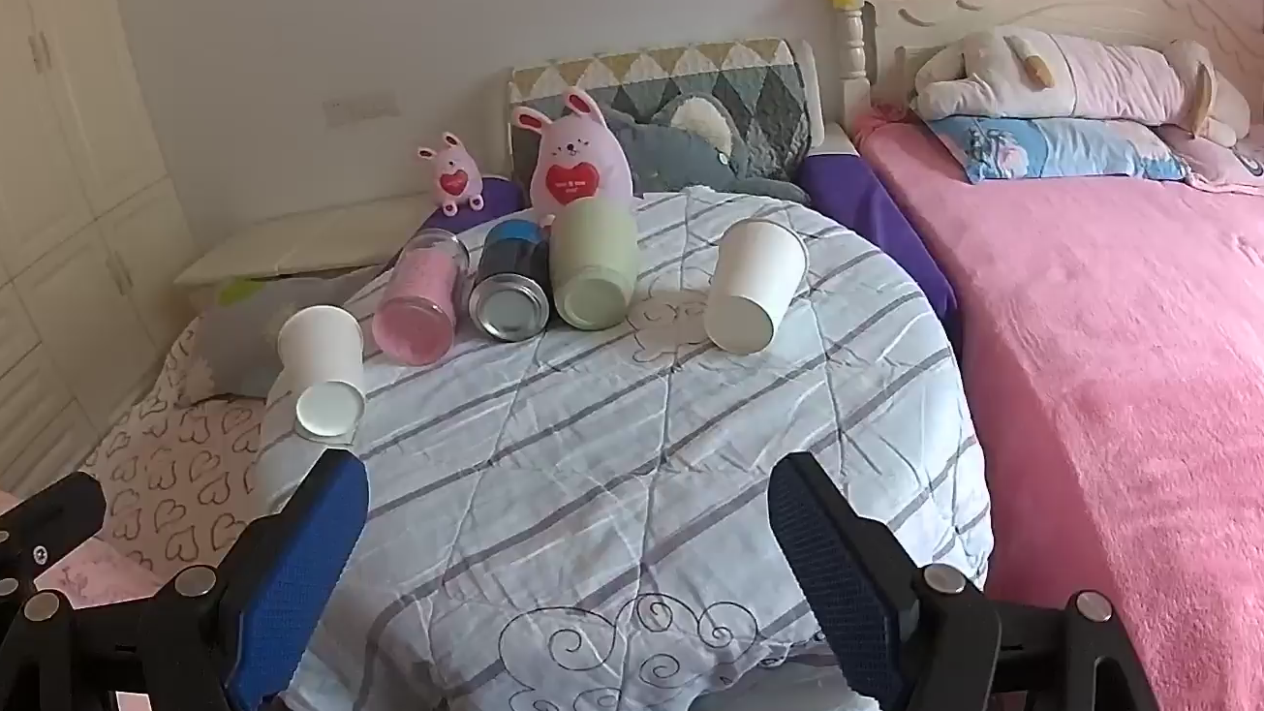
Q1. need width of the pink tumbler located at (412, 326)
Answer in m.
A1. I'd put it at 0.059 m.

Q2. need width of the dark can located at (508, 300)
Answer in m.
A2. I'd put it at 0.060 m.

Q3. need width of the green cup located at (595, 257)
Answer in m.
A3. I'd put it at 0.072 m.

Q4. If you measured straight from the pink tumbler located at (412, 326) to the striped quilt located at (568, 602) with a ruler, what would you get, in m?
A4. Roughly 0.268 m.

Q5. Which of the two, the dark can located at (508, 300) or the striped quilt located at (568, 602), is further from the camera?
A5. The dark can is farther.

